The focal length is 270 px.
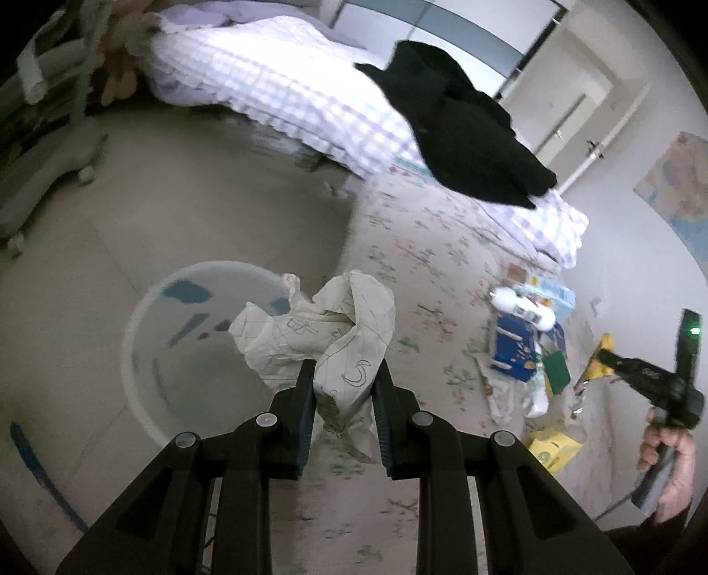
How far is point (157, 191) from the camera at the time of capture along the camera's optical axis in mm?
567

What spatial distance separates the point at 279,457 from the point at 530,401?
12.28 inches

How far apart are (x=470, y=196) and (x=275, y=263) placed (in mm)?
438

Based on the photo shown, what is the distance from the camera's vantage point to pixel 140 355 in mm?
169

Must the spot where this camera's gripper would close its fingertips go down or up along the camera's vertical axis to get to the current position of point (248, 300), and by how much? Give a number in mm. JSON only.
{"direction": "up", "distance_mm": 33}

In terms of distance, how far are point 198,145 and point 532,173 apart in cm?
95.0

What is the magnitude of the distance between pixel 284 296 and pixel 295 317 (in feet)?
0.40

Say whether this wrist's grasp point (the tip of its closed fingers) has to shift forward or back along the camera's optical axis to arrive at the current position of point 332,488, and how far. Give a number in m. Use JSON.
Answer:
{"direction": "forward", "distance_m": 0.031}

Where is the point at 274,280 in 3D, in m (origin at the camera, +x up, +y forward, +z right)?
(0.016, 0.241, -0.065)

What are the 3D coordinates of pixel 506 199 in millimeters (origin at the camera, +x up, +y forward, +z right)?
(172, 391, 278)

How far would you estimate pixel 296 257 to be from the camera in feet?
2.12

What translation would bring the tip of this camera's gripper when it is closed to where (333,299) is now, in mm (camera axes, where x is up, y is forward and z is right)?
(34, 7, -6)

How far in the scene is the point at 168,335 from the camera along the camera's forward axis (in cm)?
23.5

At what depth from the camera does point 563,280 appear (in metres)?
0.49

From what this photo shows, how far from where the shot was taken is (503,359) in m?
0.24

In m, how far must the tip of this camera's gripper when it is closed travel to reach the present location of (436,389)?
0.14

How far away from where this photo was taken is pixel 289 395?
8.9 cm

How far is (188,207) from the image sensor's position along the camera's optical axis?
0.59 m

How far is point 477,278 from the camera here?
0.35 m

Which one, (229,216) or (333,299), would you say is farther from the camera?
(229,216)

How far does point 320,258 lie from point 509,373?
0.53 metres

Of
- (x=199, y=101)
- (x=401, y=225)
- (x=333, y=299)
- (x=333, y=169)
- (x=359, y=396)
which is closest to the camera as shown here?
(x=359, y=396)

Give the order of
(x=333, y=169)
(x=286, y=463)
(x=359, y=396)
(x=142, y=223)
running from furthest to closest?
(x=333, y=169)
(x=142, y=223)
(x=359, y=396)
(x=286, y=463)

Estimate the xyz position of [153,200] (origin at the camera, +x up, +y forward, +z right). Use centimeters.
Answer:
(25.9, 55.0, -50.7)

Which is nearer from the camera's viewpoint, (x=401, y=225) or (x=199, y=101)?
(x=401, y=225)

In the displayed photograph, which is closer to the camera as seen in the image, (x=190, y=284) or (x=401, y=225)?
(x=190, y=284)

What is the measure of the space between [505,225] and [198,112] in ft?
3.75
